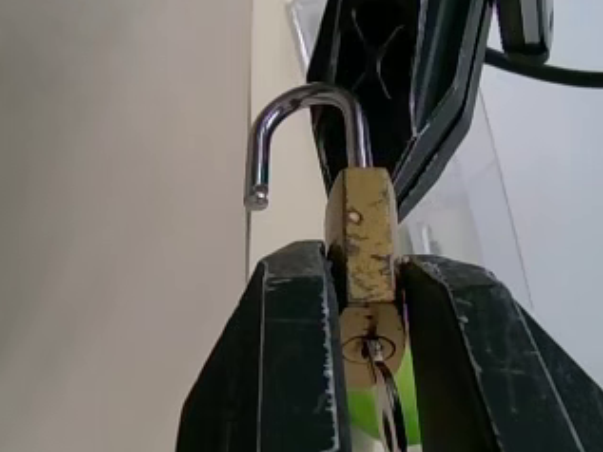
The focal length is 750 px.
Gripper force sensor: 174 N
Prompt: Is point <31, 18> further away from the camera than point <602, 430>? Answer yes or no.
Response: Yes.

Prompt: Measure how much further back the brass padlock at <366, 249> is relative to point <282, 428>. Roughly is fine. Tell me briefly.
Response: It's 0.04 m farther away.

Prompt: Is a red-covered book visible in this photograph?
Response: No, there is no red-covered book in view.

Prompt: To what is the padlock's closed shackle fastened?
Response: Nothing; the shackle is open.

Prompt: Measure point <31, 18> to point <428, 297>, straight line. Roughly is fine. Tell me briefly.
Response: Looks like 0.22 m.

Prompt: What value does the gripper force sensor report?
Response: 174 N

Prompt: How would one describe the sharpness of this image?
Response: Somewhat soft and low in detail.

